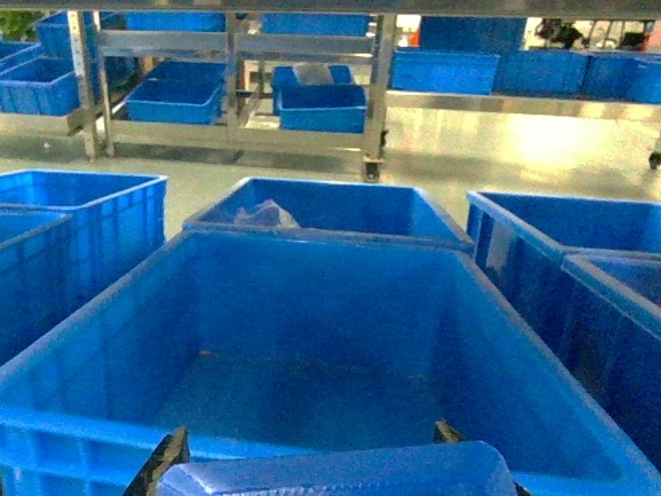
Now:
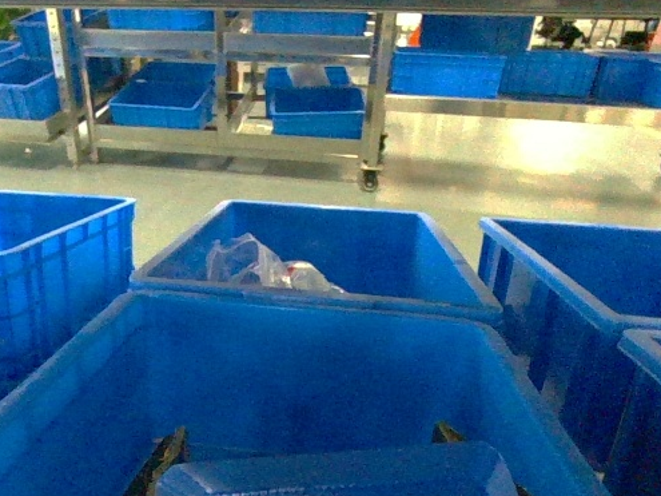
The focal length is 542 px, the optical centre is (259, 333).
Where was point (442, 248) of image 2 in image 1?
[432, 209]
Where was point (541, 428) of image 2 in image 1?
[492, 299]
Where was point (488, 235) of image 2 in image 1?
[473, 204]
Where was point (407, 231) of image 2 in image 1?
[404, 203]
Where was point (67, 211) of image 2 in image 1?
[109, 187]
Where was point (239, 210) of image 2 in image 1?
[258, 185]
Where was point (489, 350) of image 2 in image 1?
[462, 265]
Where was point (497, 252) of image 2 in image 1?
[480, 216]
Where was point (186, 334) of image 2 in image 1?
[229, 264]
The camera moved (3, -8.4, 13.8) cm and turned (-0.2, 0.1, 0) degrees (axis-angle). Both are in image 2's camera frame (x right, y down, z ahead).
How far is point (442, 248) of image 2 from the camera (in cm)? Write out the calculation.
Same point in image 1: (432, 209)
Lens distortion: small
Corrected for the turn = (432, 209) rotated by (0.2, -0.1, 0) degrees = (431, 207)
Shift in y = 207 − 248 = -41 px
Pixels from centre = 207 − 333 = -126 px
Depth = (focal length × move down − pixels from centre × move ahead) ÷ shift = (542 × (-8.4) − (-126) × 13.8) ÷ (-41) = (-4552.8 − (-1738.8)) ÷ (-41) = -2814 ÷ (-41) = 68.6 cm
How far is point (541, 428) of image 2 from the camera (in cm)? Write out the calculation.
Same point in image 1: (492, 299)
Lens distortion: small
Corrected for the turn = (492, 299) rotated by (0.2, -0.1, 0) degrees = (491, 297)
Shift in y = 297 − 428 = -131 px
Pixels from centre = 297 − 333 = -36 px
Depth = (focal length × move down − pixels from centre × move ahead) ÷ shift = (542 × (-8.4) − (-36) × 13.8) ÷ (-131) = (-4552.8 − (-496.8)) ÷ (-131) = -4056 ÷ (-131) = 31.0 cm
